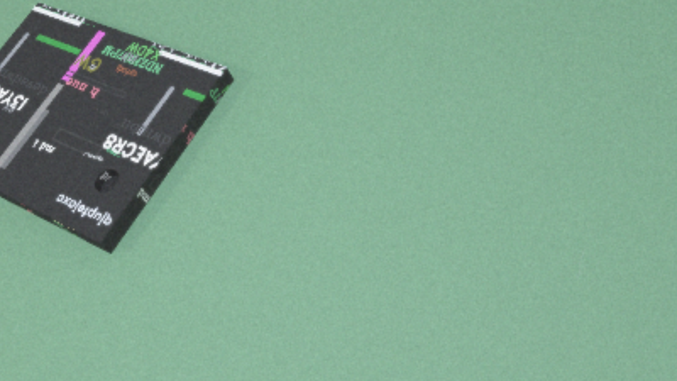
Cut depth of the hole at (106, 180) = 7 millimeters
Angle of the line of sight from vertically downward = 36 degrees
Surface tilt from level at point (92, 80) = 0 degrees
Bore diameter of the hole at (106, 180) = 14 millimeters
